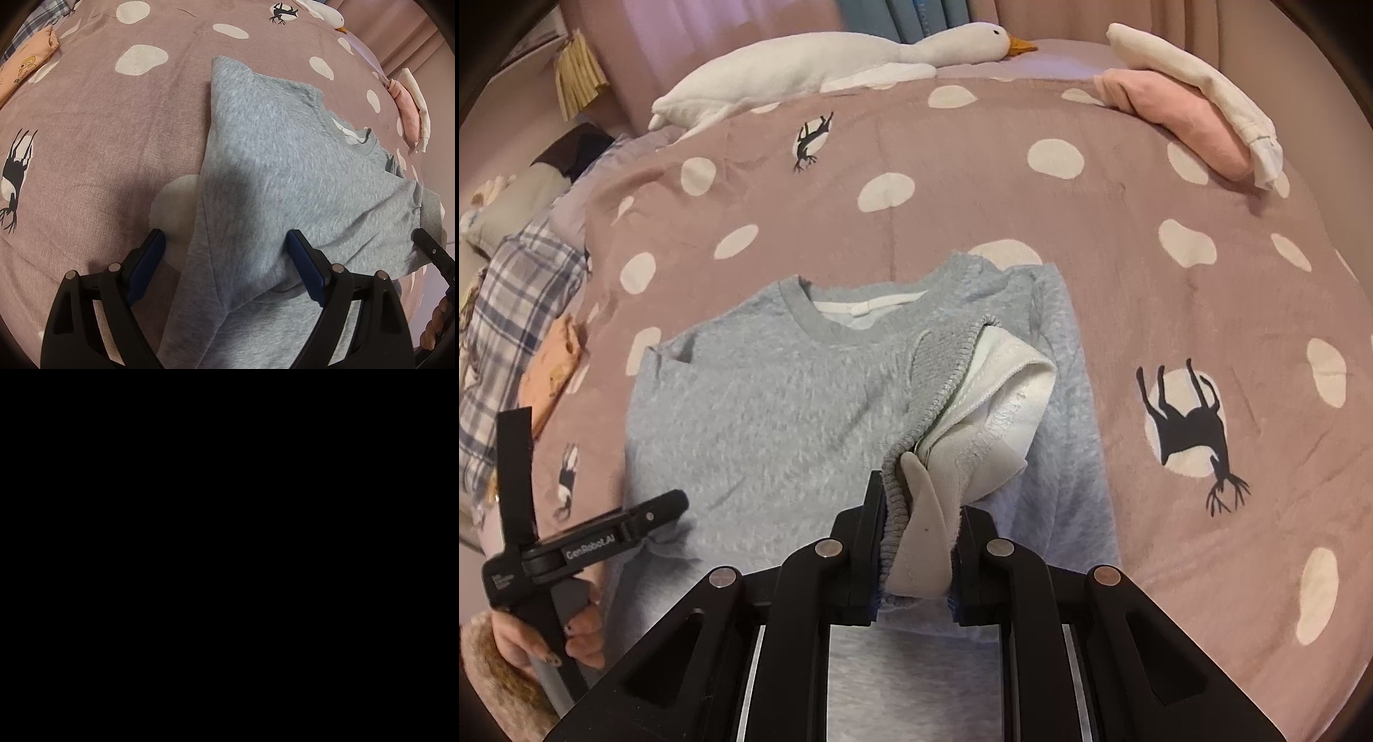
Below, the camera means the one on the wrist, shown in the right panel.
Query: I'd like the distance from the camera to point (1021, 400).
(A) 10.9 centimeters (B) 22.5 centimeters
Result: (A) 10.9 centimeters
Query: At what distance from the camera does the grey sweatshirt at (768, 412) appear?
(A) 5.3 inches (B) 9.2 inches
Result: (B) 9.2 inches
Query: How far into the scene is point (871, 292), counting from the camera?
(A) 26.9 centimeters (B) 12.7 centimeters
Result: (A) 26.9 centimeters
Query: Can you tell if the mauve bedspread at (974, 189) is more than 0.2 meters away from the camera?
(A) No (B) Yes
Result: (B) Yes
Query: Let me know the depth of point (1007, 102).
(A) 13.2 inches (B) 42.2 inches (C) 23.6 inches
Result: (A) 13.2 inches
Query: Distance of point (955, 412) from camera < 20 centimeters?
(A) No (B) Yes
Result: (B) Yes
